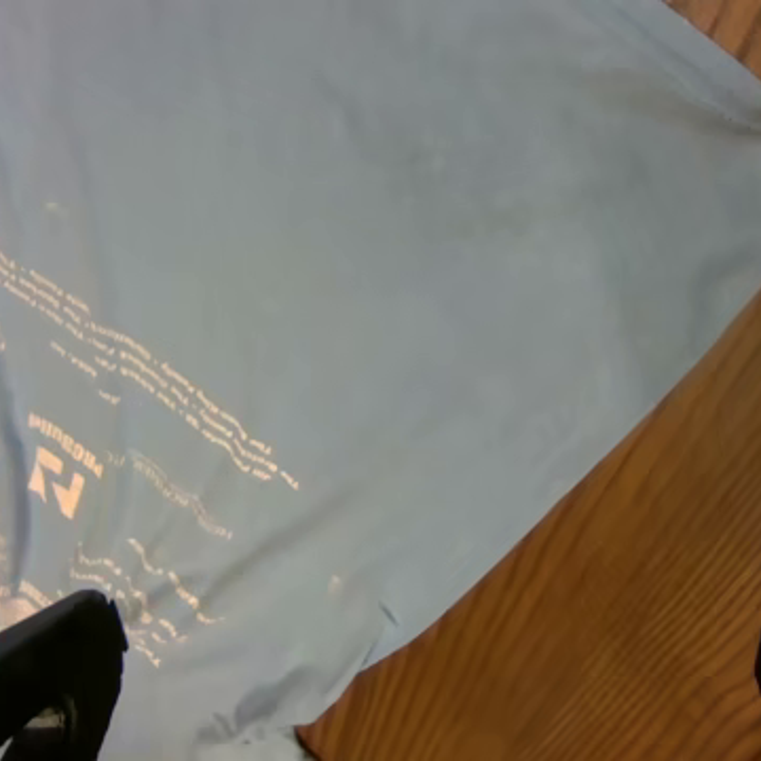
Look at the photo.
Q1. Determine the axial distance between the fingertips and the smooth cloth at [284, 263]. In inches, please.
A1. 8.4 in.

